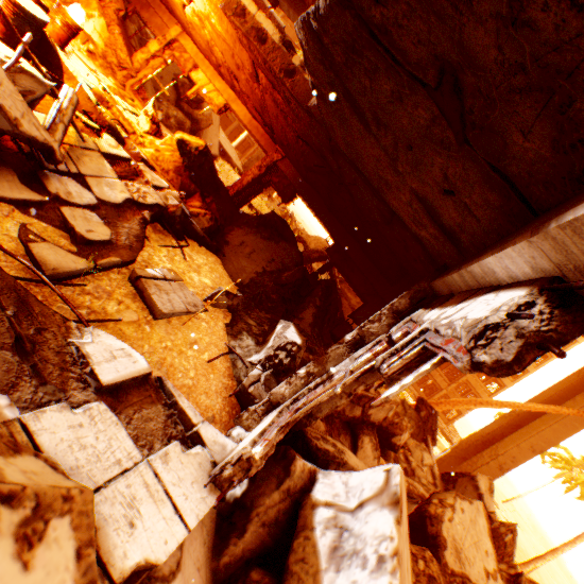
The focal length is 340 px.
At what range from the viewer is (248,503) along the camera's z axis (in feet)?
9.57

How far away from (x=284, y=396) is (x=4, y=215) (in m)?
3.49

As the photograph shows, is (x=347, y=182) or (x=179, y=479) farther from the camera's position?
(x=347, y=182)

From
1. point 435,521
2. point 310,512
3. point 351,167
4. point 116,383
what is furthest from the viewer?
point 435,521

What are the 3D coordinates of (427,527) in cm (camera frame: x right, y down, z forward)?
(221, 383, 530)

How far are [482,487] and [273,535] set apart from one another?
26.8 feet

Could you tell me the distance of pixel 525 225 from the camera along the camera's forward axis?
5.10 ft

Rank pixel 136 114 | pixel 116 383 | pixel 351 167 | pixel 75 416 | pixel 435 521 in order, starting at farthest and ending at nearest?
pixel 136 114
pixel 435 521
pixel 351 167
pixel 116 383
pixel 75 416

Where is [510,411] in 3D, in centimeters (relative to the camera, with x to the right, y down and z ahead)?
(1462, 803, 2217)

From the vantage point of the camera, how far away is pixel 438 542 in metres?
5.07

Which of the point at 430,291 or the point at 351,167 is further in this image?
the point at 351,167

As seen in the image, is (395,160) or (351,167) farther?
(351,167)

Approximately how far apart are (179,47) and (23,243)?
32.0ft

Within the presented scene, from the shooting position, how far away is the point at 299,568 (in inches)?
99.5

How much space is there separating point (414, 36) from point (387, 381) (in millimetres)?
1783

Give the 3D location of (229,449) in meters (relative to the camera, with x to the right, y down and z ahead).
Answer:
(-0.54, 1.39, 2.92)

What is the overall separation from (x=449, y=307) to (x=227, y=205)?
7.39m

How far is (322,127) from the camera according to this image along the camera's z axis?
15.0ft

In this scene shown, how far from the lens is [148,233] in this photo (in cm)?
517

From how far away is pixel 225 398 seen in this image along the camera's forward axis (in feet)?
14.2

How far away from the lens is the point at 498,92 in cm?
124

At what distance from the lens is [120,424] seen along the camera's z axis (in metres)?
2.23

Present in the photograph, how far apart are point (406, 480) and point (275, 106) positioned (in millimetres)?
8085
